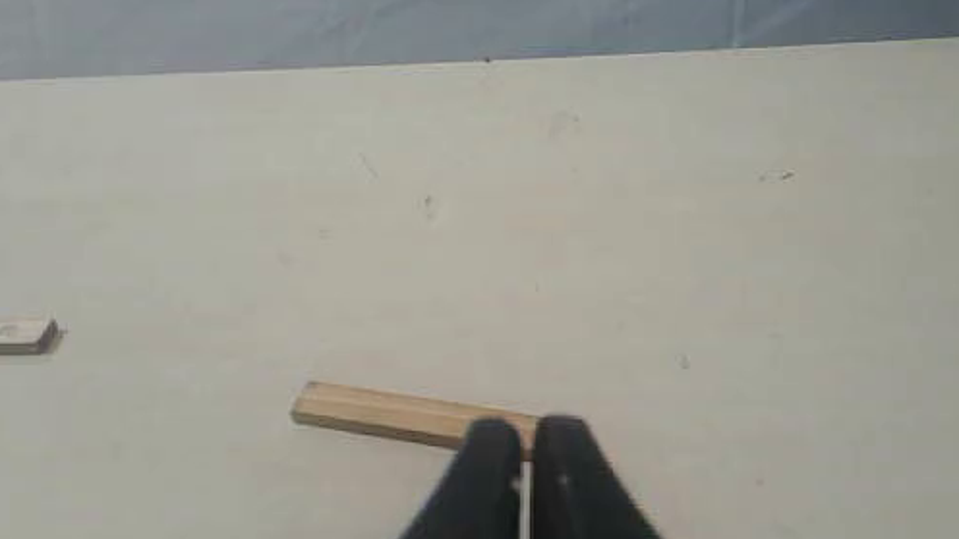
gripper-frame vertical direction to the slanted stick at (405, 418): down
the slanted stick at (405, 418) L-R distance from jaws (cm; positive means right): -4.8
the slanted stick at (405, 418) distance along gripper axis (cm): 23.4
